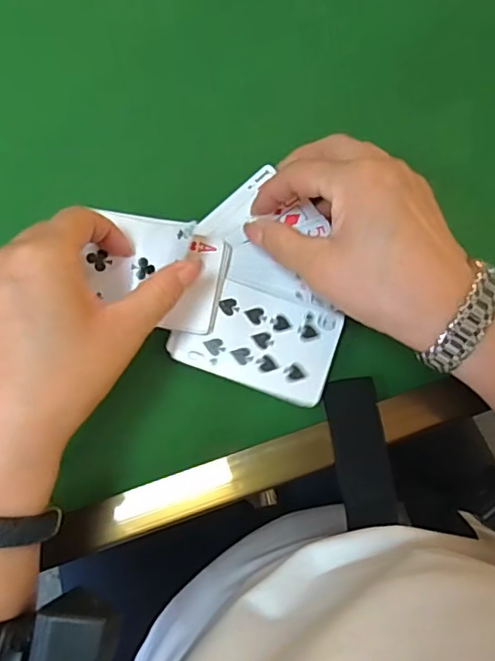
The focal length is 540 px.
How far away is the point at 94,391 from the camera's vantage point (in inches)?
9.99

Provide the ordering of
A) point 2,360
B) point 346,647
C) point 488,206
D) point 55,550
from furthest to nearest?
point 488,206 → point 55,550 → point 2,360 → point 346,647

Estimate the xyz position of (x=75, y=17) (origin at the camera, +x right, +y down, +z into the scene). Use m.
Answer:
(-0.119, -0.216, 0.383)

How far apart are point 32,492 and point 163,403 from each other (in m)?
0.11

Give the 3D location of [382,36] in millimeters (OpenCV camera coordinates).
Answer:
(93, -202, 377)

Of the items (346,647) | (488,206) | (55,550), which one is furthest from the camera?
(488,206)

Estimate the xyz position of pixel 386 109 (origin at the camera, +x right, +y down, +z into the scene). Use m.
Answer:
(0.093, -0.148, 0.365)

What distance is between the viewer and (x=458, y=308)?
251 millimetres

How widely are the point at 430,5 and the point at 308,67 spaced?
97 mm

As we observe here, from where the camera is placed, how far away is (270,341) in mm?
327

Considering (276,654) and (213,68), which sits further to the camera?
(213,68)

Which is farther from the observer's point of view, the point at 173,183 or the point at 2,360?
the point at 173,183

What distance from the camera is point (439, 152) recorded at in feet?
1.19

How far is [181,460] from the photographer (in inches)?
12.92

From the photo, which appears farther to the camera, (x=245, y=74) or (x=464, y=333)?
(x=245, y=74)

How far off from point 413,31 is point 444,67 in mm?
35

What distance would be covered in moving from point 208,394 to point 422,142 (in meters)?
0.22

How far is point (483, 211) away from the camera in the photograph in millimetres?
353

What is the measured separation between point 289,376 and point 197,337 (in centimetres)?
6.1

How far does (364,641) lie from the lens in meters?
0.20

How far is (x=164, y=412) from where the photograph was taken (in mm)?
329

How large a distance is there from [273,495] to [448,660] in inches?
15.03

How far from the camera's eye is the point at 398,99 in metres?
0.37
